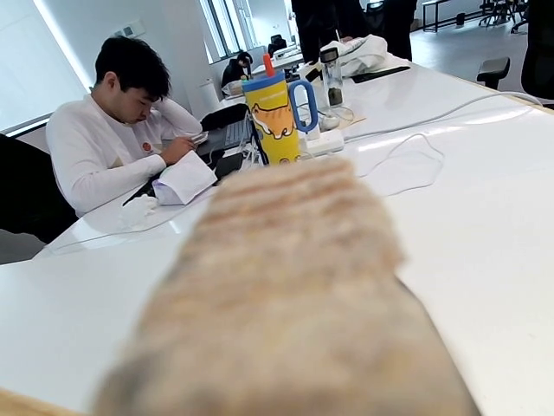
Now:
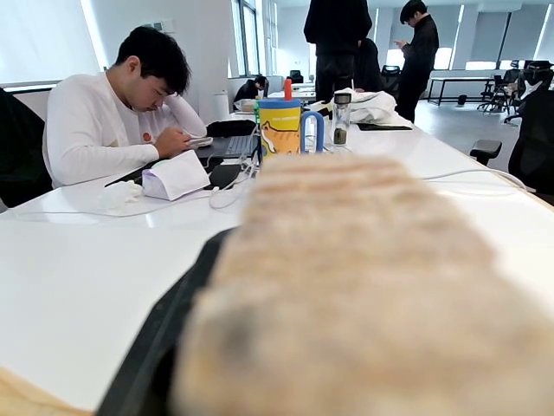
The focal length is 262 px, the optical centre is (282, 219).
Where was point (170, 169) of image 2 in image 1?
[177, 174]
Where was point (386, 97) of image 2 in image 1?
[375, 40]
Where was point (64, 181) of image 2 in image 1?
[83, 209]
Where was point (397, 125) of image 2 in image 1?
[394, 67]
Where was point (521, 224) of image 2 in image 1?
[539, 145]
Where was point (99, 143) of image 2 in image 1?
[103, 165]
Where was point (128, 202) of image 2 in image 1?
[148, 215]
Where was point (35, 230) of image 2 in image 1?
[73, 261]
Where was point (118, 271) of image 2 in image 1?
[154, 281]
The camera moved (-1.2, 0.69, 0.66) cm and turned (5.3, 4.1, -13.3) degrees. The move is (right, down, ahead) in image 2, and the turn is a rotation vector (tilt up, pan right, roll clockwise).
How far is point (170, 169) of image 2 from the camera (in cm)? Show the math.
Same point in image 1: (177, 174)
Lens distortion: small
Corrected for the turn = (177, 174) rotated by (-5.3, -4.1, 13.3) degrees = (167, 172)
Shift in x = 167 − 170 = -3 px, too small to triangulate
Depth ≈ 60.0 cm
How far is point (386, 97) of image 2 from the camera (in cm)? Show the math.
Same point in image 1: (375, 40)
Lens distortion: small
Corrected for the turn = (375, 40) rotated by (-5.3, -4.1, 13.3) degrees = (383, 99)
Shift in x = 383 − 386 = -3 px, too small to triangulate
Depth ≈ 126.6 cm
